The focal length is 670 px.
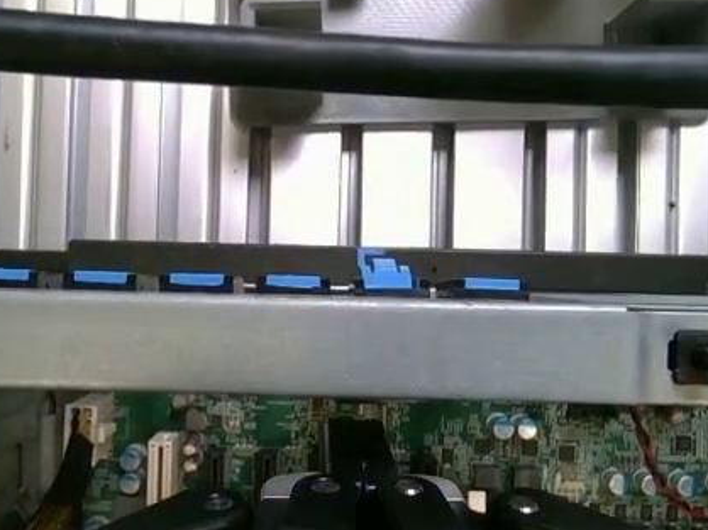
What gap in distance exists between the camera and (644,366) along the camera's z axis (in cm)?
11.8

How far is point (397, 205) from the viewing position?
0.29 metres

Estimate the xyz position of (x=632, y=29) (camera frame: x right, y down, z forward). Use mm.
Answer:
(112, -95, 278)

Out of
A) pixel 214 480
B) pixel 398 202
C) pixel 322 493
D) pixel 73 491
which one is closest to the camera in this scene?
pixel 322 493

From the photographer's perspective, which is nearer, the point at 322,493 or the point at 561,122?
the point at 322,493

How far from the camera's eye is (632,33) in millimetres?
280

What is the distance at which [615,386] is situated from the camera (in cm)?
11.7

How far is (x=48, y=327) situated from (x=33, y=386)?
1.1cm

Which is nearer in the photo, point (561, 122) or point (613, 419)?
point (613, 419)

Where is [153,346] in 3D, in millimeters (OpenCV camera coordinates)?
(-34, 14, 112)

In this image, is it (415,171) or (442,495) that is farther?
(415,171)

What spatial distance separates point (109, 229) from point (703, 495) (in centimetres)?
26.4

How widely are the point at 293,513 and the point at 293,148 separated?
0.667ft

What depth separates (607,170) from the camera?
295 millimetres

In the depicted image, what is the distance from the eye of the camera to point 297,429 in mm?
265

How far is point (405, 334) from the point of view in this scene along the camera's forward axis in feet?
0.38

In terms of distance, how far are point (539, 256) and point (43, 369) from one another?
0.692 ft

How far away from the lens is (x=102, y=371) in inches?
4.39

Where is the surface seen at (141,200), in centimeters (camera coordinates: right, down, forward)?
(-9.1, -2.8, 28.0)

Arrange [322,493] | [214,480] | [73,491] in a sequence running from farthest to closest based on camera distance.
[214,480]
[73,491]
[322,493]

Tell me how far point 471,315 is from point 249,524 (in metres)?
0.05

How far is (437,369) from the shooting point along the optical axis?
0.12 metres
